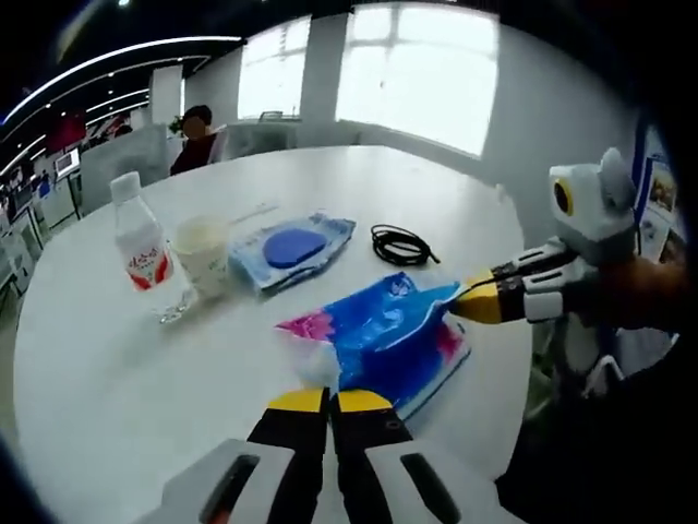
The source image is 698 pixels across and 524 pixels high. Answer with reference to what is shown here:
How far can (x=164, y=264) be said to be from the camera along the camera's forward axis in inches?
7.15

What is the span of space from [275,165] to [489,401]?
694mm

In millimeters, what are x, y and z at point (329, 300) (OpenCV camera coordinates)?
(-12, 26, 247)

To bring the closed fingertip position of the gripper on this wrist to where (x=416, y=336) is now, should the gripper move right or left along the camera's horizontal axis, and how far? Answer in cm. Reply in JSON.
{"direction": "right", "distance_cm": 5.0}

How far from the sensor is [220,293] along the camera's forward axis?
241 millimetres

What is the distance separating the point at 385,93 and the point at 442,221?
2506 mm

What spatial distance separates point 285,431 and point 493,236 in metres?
0.49

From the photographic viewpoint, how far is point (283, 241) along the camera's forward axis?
0.29 metres

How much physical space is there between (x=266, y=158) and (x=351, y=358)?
0.72m

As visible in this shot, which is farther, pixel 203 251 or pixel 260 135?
pixel 260 135

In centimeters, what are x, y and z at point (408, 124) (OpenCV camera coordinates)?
(72.4, -161.6, 202.9)

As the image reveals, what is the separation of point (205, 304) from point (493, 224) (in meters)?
0.56

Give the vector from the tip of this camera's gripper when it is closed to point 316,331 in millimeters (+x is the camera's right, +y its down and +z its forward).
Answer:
(-13, -16, 18)

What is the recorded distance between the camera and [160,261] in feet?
0.58

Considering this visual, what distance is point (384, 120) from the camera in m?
2.17

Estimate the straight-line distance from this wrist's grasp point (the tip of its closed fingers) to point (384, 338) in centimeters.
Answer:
3.3

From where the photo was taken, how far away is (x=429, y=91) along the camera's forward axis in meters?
1.66

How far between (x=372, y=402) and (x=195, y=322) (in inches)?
8.10

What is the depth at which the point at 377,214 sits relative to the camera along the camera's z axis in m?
0.40

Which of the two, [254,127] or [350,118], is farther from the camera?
[350,118]

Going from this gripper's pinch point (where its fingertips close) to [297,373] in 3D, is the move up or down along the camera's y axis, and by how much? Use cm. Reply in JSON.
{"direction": "down", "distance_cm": 3.3}

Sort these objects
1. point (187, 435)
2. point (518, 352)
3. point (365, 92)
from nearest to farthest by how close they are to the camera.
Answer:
point (187, 435)
point (518, 352)
point (365, 92)

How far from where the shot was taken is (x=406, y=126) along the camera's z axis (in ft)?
6.73

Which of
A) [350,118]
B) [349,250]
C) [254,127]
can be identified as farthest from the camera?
[350,118]

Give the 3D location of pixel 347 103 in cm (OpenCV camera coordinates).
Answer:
(8.3, -216.8, 232.7)

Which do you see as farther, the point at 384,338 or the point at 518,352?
the point at 518,352

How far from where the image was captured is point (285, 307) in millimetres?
235
